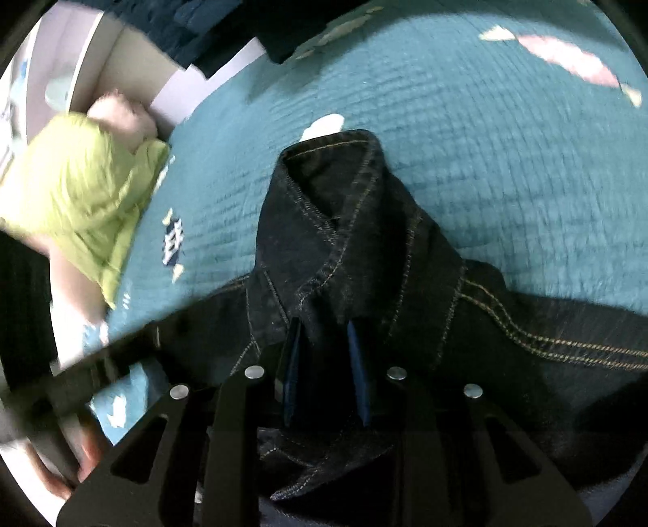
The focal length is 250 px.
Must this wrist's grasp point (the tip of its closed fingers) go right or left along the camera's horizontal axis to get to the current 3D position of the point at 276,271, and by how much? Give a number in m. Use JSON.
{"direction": "left", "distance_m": 0.030}

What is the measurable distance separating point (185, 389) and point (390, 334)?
91 millimetres

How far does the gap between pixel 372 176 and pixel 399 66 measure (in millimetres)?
126

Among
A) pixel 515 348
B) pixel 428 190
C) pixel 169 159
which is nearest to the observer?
pixel 515 348

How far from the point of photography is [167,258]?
291 mm

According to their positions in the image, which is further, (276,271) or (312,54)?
(312,54)

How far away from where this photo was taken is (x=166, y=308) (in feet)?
0.844

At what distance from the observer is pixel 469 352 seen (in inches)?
3.92

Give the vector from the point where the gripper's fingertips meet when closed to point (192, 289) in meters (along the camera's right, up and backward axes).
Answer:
(-0.134, 0.011, -0.100)

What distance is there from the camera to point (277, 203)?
0.160 meters

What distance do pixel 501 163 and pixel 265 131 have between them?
224mm

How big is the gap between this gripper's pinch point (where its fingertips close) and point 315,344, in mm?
16

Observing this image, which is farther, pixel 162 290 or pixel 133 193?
pixel 133 193

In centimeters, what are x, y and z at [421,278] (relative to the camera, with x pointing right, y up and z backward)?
(4.9, -0.7, -11.8)

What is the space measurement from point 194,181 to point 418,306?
331 mm

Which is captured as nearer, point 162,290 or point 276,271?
point 276,271

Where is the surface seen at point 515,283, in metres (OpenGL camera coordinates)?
(0.085, -0.008, -0.086)

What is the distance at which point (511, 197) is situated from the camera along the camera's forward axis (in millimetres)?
94

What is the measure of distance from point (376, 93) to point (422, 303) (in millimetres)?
160

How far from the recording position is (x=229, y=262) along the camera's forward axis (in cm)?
20.2

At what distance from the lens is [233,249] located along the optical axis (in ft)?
0.666

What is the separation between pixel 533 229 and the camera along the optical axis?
0.085 meters

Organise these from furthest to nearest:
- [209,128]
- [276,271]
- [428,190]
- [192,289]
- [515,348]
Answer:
[209,128] → [192,289] → [276,271] → [428,190] → [515,348]

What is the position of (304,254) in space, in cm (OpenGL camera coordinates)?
(-1.1, 0.6, -14.5)

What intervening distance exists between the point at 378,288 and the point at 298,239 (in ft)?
0.190

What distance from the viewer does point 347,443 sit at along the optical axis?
100 mm

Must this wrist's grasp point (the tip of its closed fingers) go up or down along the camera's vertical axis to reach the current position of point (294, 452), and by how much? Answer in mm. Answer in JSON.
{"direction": "down", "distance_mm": 62}
